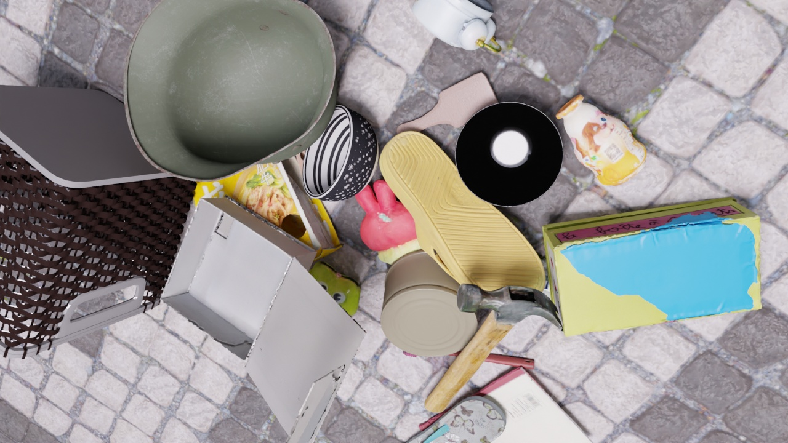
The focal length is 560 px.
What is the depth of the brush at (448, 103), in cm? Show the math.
Edge pixels: (398, 133), (483, 73)
Actual span across the line of sight ≈ 13.1 cm
Apparent span = √((483 − 398)² + (133 − 73)²) = 104 px
Depth = focal length × actual span / apparent span = 560 × 13.1 / 104 = 70.5 cm
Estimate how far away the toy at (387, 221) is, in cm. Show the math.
Edge pixels: (364, 187), (405, 255)
Actual span across the line of sight ≈ 10.7 cm
Apparent span = √((405 − 364)² + (255 − 187)²) = 79 px
Depth = focal length × actual span / apparent span = 560 × 10.7 / 79 = 75.8 cm
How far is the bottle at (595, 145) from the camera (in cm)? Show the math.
Edge pixels: (565, 103), (634, 175)
Actual span across the line of sight ≈ 11.3 cm
Apparent span = √((634 − 565)² + (175 − 103)²) = 100 px
Depth = focal length × actual span / apparent span = 560 × 11.3 / 100 = 63.3 cm
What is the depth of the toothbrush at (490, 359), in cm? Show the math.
Edge pixels: (404, 351), (535, 365)
Actual span across the line of sight ≈ 18.9 cm
Apparent span = √((535 − 404)² + (365 − 351)²) = 132 px
Depth = focal length × actual span / apparent span = 560 × 18.9 / 132 = 80.2 cm
